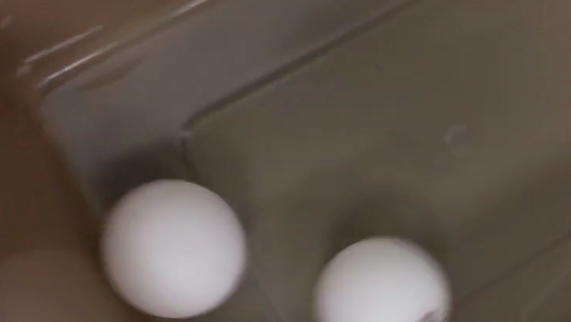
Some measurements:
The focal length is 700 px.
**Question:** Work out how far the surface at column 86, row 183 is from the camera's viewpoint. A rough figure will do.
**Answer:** 21 centimeters

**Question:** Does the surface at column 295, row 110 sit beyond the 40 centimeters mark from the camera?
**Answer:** No

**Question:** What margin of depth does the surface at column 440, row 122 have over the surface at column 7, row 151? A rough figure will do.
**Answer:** 6 centimeters

